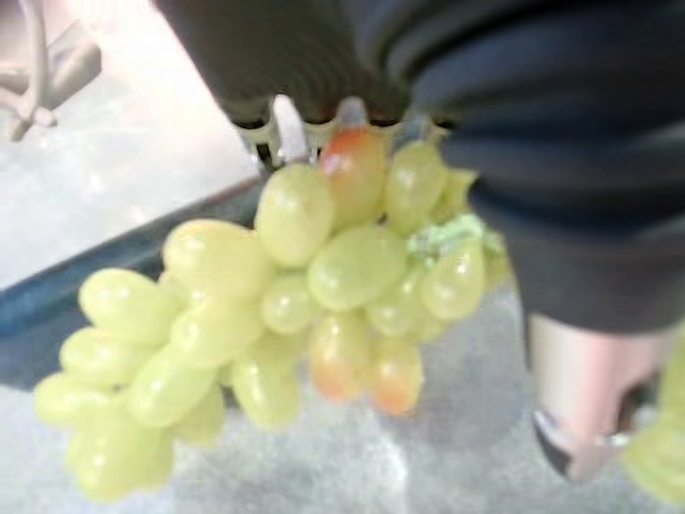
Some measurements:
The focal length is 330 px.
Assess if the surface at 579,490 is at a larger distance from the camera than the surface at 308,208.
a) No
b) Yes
b
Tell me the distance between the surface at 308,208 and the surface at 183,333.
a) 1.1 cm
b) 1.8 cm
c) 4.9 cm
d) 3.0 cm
c
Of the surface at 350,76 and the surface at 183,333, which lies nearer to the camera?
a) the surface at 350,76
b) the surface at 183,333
a
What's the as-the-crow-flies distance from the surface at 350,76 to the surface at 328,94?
0.7 cm.
